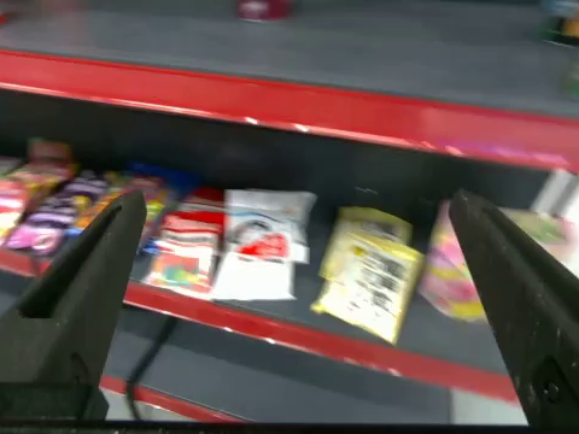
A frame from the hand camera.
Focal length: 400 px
**Question:** Is it more than 100 cm from the camera to the spot at pixel (374,305)? Write 1 for yes and 0 for no.
**Answer:** 0

**Question:** how far away is the spot at pixel (222,306) from the camera in this shot
In centimeters, please. Number only.
**Answer:** 65.7

**Question:** In the actual world, the spot at pixel (572,376) is how far from the spot at pixel (549,144)? In centimeters, please. Number only.
**Answer:** 30.9

**Question:** Estimate the distance that separates the spot at pixel (374,305) and the spot at pixel (308,165). In centimeters, please. Number only.
**Answer:** 29.5

